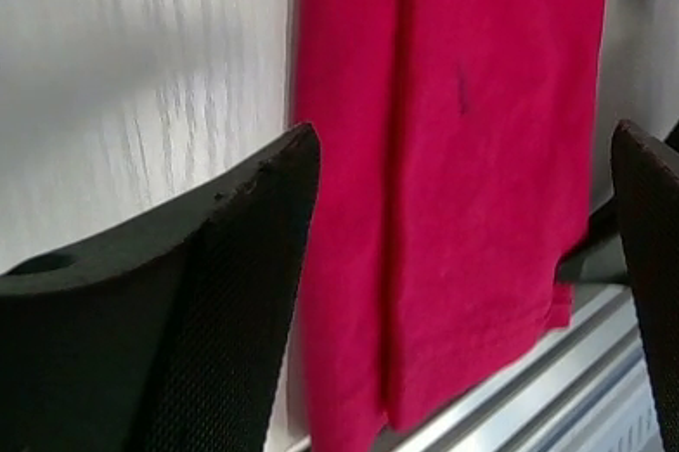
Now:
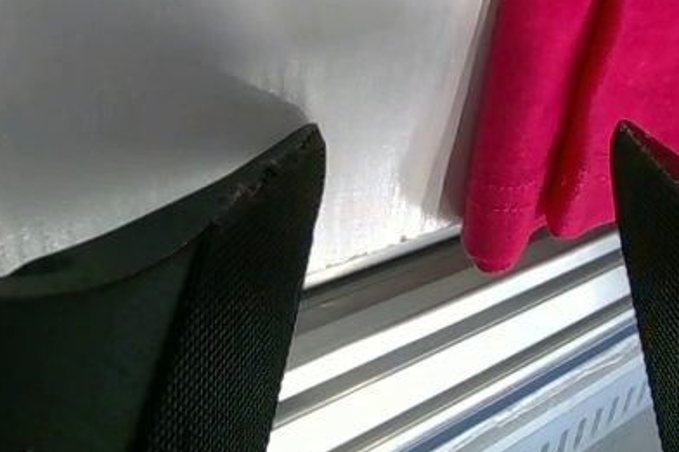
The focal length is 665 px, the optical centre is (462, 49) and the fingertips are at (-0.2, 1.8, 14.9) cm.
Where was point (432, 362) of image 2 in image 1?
out of view
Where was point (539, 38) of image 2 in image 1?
[335, 277]
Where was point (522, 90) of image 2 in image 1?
[329, 324]
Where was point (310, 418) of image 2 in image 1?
out of view
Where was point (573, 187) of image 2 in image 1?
[401, 383]
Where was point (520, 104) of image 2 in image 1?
[331, 336]
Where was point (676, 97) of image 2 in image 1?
[488, 269]
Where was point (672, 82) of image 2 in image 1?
[482, 257]
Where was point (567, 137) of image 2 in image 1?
[389, 342]
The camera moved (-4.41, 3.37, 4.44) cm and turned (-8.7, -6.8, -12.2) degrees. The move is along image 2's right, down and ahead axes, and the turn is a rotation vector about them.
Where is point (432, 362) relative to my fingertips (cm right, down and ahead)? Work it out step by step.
Match in image 1: out of view, so can't triangulate
Estimated depth ≈ 19.8 cm
Right of the camera ≈ -0.9 cm
Down from the camera ≈ 9.5 cm
Offset = (right, down, depth) − fingertips = (-0.9, 9.5, 19.8) − (-0.2, 1.8, 14.9) = (-0.7, 7.7, 4.9) cm
Is that point where the fingertips would close? no
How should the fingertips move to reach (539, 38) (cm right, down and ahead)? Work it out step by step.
Match in image 1: (335, 277)
Lens distortion: small
With the camera's turn undone = (335, 277) rotated by (8.7, 6.8, 12.2) degrees = (386, 145)
Disparity in x = 386 − 539 = -153 px
Pixels from centre = 386 − 462 = -76 px
Depth = (focal length × move right − pixels from centre × move ahead) / disparity = (665 × (-4.41) − (-76) × 4.44) / (-153) = (-2932.65 − (-337.44)) / (-153) = -2595.21 / (-153) = 17.0 cm
Right of the camera = (x − centre x) × depth / focal length = (539 − 462) × 17.0 / 665 = 2.0 cm
Down from the camera = (y − centre y) × depth / focal length = (38 − 49) × 17.0 / 665 = -0.3 cm
Offset = (right, down, depth) − fingertips = (2.0, -0.3, 17.0) − (-0.2, 1.8, 14.9) = (2.2, -2.1, 2.1) cm
Is that point where the fingertips would close? no
